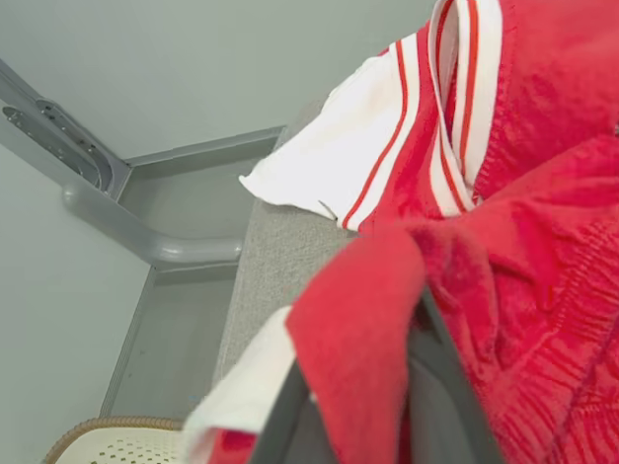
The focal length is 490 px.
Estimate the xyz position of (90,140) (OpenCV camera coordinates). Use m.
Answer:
(-0.391, -0.165, 0.909)

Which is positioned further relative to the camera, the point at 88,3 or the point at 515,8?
the point at 88,3

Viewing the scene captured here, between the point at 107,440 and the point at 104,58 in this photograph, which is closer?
the point at 107,440

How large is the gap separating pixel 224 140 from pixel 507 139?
0.741 m

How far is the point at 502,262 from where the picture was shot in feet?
0.463

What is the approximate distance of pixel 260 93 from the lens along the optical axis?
2.519ft

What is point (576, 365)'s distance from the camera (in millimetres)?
123

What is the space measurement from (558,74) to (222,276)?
1.959 feet

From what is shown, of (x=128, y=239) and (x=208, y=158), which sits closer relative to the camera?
(x=128, y=239)

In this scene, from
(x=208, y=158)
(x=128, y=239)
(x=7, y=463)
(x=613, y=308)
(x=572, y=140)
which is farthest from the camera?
(x=208, y=158)

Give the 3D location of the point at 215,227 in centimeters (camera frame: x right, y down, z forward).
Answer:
(-15.0, -0.8, 80.0)

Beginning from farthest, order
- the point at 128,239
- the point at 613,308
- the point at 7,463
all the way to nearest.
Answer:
1. the point at 128,239
2. the point at 7,463
3. the point at 613,308

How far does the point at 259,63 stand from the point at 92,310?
408 mm

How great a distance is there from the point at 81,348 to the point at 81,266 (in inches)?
3.99

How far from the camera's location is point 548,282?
0.448 ft

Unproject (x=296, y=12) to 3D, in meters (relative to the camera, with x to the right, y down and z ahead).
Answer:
(-0.015, -0.285, 0.633)

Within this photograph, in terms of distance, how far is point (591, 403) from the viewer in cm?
13.0

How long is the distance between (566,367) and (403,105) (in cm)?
17.3

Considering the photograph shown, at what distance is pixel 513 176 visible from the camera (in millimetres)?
189

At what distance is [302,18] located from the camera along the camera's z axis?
639mm

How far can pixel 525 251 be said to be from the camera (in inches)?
5.68

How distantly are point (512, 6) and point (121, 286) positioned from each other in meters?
0.609

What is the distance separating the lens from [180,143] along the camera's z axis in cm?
91.3
